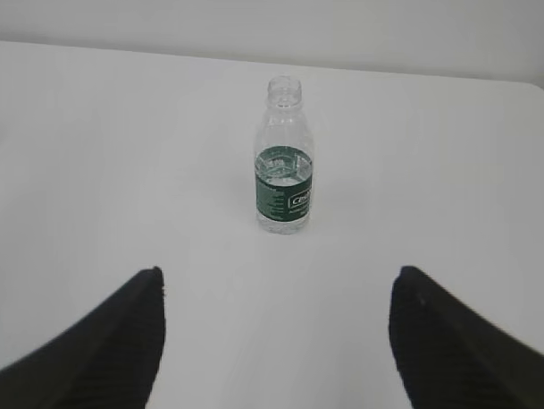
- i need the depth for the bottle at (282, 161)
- It's roughly 15.9 inches from the lens.
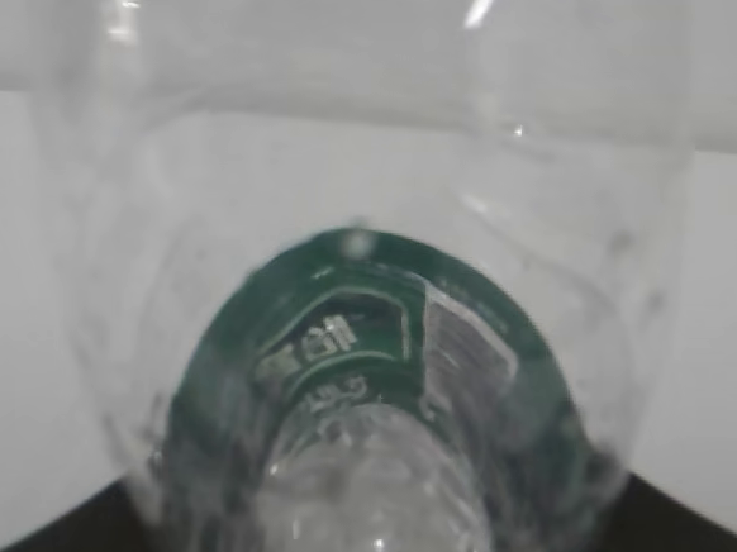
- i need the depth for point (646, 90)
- It's roughly 13.2 inches from the lens.
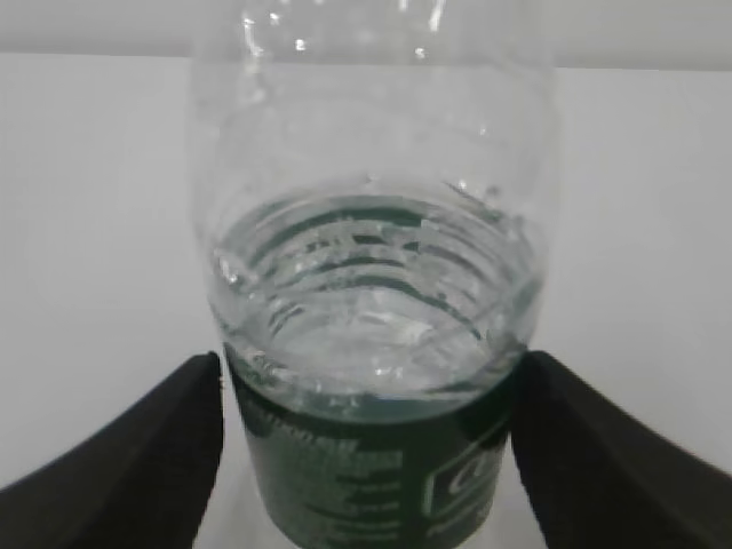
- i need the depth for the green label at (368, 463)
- It's roughly 3.7 inches from the lens.
